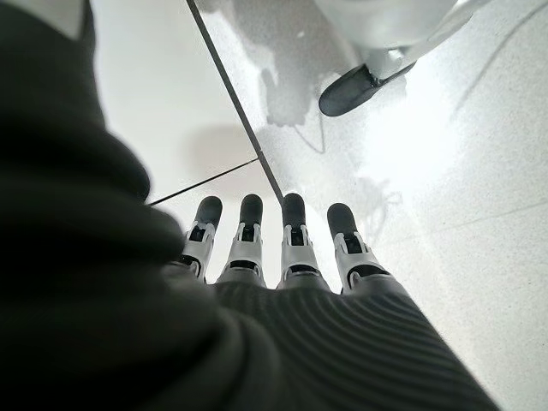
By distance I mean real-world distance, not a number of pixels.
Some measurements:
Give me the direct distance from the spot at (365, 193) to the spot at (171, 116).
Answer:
0.425 m
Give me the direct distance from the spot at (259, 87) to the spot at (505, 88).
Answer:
0.444 m
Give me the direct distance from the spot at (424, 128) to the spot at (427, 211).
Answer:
0.169 m
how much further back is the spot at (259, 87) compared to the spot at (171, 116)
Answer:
0.218 m
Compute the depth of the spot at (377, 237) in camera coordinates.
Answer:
0.578 m
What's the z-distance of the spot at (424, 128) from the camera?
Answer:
0.488 m
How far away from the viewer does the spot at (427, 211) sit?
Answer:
0.531 m
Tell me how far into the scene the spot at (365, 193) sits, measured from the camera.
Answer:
0.559 m
